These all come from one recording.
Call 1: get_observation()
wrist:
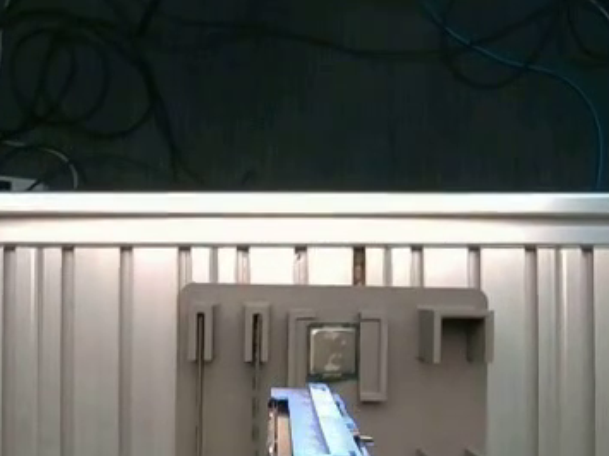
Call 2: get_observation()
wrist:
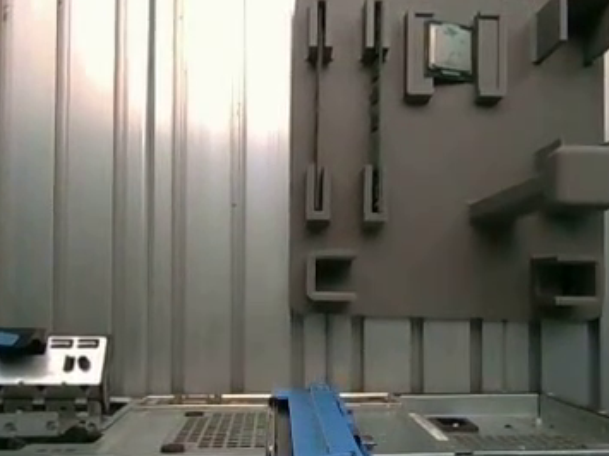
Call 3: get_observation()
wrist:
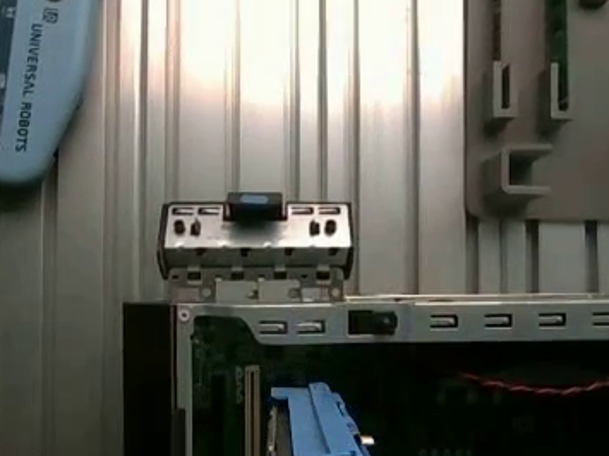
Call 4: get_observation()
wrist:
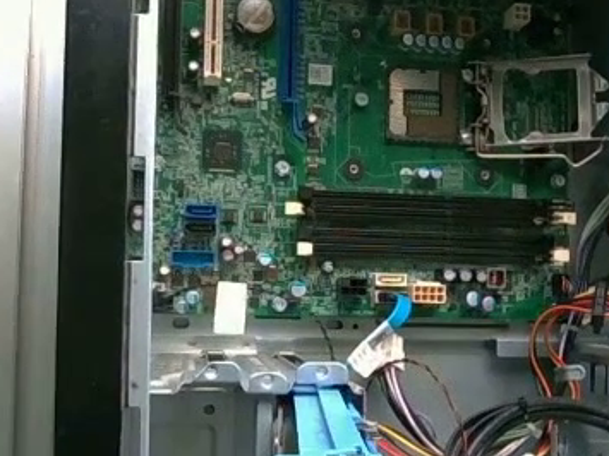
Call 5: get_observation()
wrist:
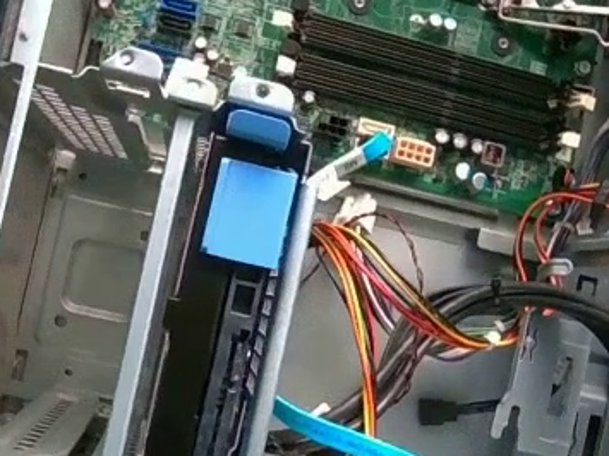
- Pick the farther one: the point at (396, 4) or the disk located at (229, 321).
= point at (396, 4)
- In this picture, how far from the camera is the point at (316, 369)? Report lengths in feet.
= 1.1
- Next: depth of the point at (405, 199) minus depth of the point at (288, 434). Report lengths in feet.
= 0.3
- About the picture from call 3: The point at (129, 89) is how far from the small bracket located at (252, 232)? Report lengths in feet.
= 0.6
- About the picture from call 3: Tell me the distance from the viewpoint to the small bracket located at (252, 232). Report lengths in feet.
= 1.0
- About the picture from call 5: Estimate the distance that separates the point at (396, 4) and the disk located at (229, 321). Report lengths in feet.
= 0.7
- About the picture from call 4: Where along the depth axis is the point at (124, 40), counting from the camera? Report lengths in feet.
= 0.7
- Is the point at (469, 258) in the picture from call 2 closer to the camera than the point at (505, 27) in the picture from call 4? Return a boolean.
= false
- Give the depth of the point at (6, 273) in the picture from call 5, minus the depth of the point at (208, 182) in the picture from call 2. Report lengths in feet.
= -0.6
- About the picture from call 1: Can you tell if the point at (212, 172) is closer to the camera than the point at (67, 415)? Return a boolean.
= false
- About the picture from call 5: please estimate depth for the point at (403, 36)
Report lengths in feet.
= 1.1
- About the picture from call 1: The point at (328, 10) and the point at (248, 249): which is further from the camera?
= point at (328, 10)
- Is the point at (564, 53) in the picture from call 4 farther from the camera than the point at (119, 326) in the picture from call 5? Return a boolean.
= true
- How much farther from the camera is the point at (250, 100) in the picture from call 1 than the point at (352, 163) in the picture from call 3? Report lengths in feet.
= 2.8
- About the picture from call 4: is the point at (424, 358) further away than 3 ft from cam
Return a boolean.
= false
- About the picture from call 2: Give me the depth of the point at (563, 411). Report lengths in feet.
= 1.3
